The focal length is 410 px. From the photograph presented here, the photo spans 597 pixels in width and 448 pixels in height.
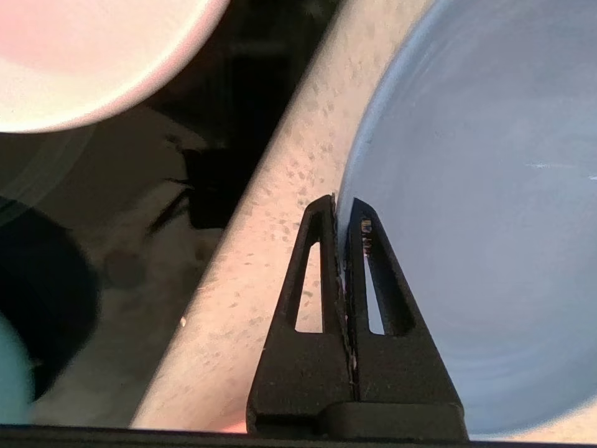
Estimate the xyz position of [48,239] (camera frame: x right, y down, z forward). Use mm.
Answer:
(-101, 6, 161)

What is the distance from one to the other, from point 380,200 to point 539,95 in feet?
0.256

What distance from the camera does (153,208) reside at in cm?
16.4

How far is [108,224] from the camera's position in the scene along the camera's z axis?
0.163 metres

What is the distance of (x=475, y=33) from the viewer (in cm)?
15.2

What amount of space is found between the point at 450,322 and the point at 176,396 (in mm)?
136

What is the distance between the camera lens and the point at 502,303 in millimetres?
198

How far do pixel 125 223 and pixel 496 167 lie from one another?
158 mm

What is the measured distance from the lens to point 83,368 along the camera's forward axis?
0.181 meters

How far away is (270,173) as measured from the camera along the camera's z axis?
167 millimetres

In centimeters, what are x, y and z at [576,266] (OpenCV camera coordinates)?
(13.7, 2.1, 19.9)

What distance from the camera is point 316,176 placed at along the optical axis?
0.170 m

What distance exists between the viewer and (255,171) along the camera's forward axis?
0.545 feet

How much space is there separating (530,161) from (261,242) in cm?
12.2

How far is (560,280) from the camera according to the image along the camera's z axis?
0.656 feet

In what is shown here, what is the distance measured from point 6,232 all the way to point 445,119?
0.595ft

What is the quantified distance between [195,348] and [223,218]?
0.064 metres

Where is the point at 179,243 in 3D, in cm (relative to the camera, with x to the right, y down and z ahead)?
(-5.0, 0.8, 17.0)
